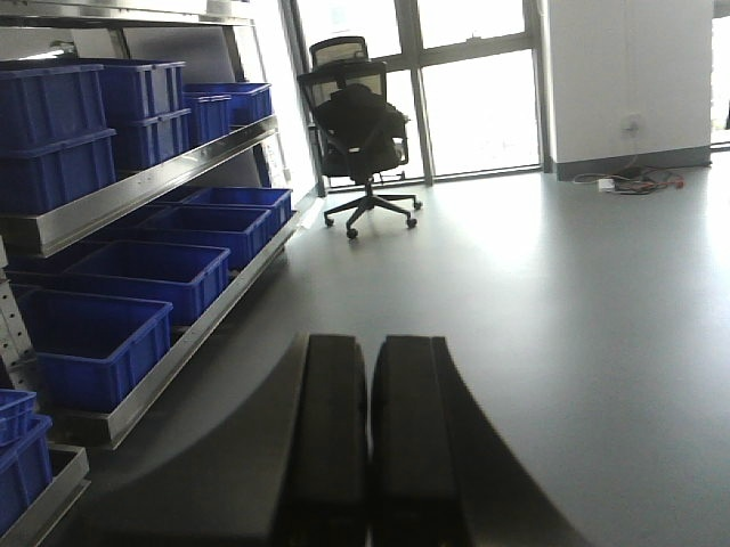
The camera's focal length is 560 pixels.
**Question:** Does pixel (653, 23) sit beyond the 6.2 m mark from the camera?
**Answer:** Nope

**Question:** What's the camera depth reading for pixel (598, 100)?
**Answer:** 3.56 m or so.

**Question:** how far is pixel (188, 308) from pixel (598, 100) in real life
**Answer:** Around 2.88 m, point to point.

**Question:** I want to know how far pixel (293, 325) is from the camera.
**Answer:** Its depth is about 2.35 m.

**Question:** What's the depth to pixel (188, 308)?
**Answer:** 1.95 m.

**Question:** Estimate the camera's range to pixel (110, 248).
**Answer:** 2.26 m from the camera.

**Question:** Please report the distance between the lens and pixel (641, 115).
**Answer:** 3.53 m.

